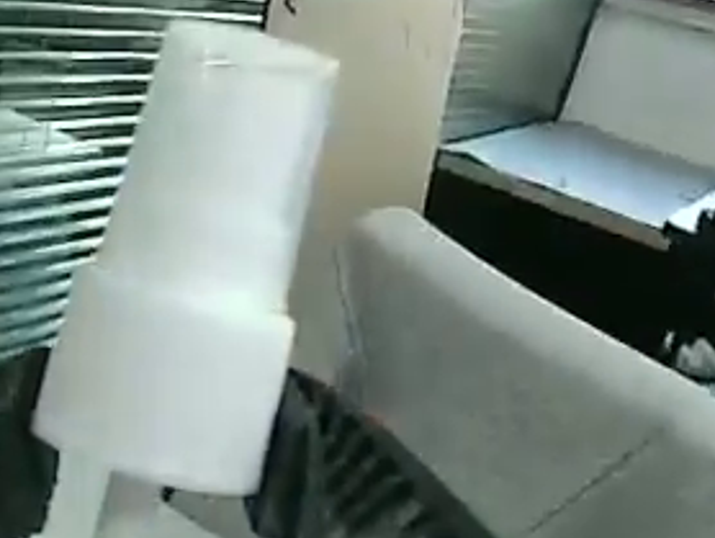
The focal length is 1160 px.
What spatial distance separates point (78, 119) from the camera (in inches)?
45.93

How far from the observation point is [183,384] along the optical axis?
119 millimetres

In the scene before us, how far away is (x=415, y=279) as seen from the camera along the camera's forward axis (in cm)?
59.9

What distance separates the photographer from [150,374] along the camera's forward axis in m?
0.12

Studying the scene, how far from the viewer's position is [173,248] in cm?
12.0

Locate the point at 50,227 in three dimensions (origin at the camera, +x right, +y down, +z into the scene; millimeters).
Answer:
(-318, -42, 1176)

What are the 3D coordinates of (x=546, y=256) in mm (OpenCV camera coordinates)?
(295, -22, 1893)

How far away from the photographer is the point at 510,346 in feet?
1.87

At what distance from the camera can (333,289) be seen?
64.8cm

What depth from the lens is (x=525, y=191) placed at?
1.84 metres

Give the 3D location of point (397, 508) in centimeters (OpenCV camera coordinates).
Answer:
(0.3, 2.1, 10.4)

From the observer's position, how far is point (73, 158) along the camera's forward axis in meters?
1.17
